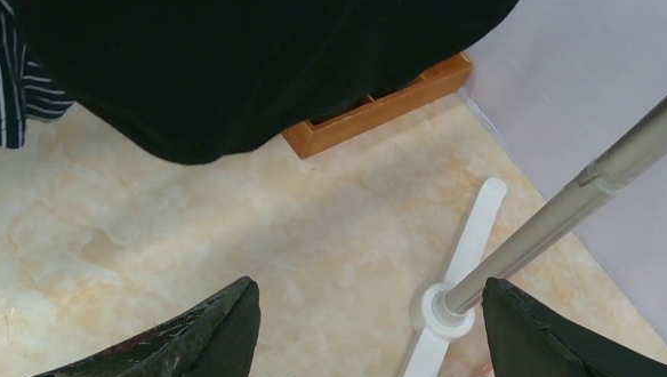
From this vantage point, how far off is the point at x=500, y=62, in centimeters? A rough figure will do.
Around 60 cm.
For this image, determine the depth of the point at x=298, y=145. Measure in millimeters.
Around 522 mm.
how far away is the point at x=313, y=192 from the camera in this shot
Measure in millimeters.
The point at x=313, y=192 sits about 514 mm away.
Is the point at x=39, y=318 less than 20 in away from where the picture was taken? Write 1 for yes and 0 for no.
1
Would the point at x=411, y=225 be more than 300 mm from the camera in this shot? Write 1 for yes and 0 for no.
1
